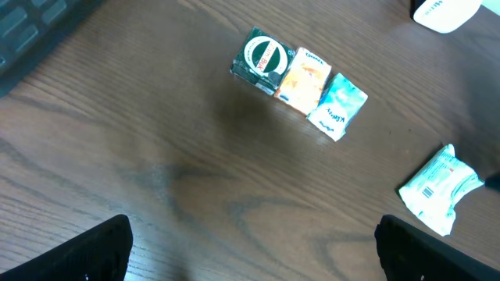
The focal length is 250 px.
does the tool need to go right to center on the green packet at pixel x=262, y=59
Yep.

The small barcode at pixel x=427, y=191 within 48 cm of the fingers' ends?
Yep.

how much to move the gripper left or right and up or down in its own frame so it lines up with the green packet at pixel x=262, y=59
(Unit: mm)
The alignment correction needed for the green packet at pixel x=262, y=59 in the tool frame is 14 mm right and 26 mm up.

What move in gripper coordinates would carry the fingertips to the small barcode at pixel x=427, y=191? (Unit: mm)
Move the gripper 244 mm right, 144 mm down and 212 mm forward.

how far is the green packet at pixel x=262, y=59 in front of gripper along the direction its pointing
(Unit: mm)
Around 248 mm forward.

